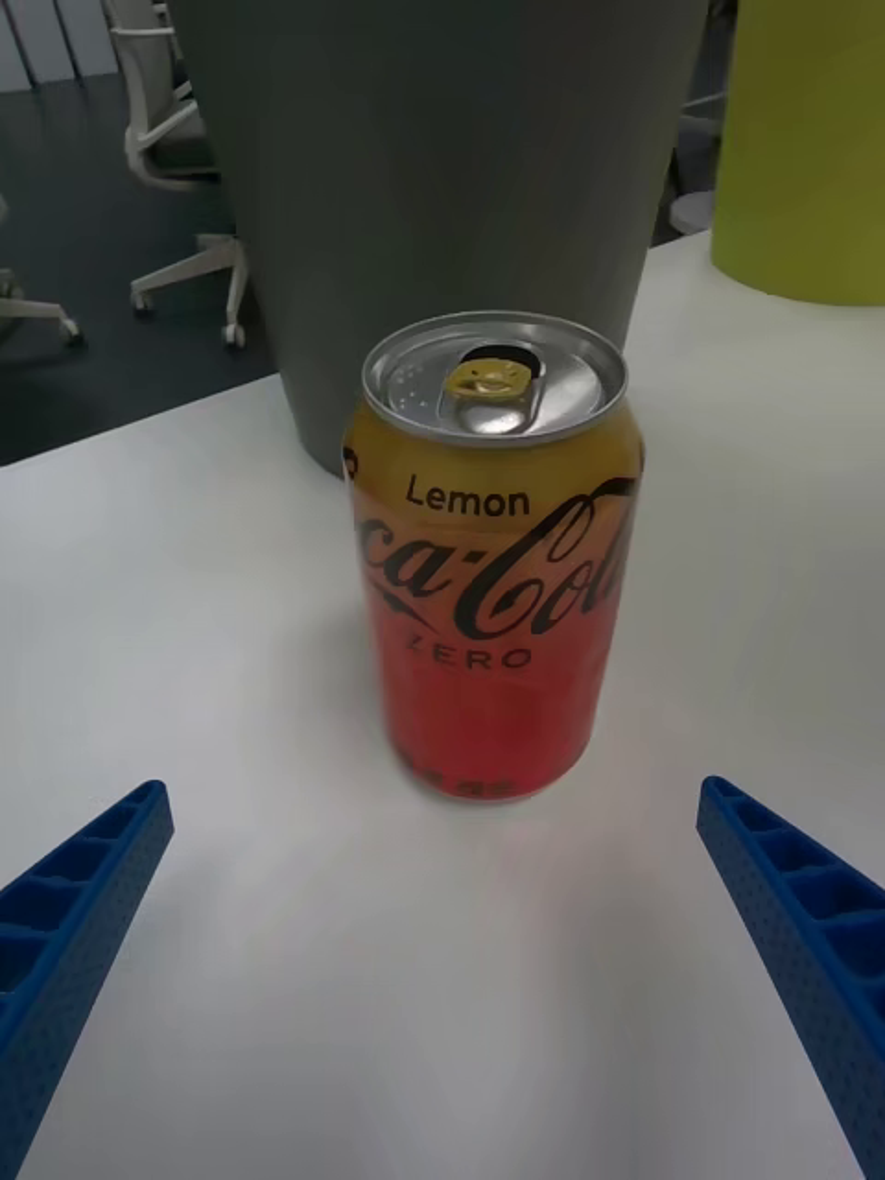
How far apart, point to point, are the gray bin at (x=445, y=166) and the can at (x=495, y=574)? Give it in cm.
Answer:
14.6 cm
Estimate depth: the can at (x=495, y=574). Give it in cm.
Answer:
14.1 cm
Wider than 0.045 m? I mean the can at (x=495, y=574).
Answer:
yes
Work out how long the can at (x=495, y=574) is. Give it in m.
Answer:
0.126 m
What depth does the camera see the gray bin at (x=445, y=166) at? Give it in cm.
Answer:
21.6 cm
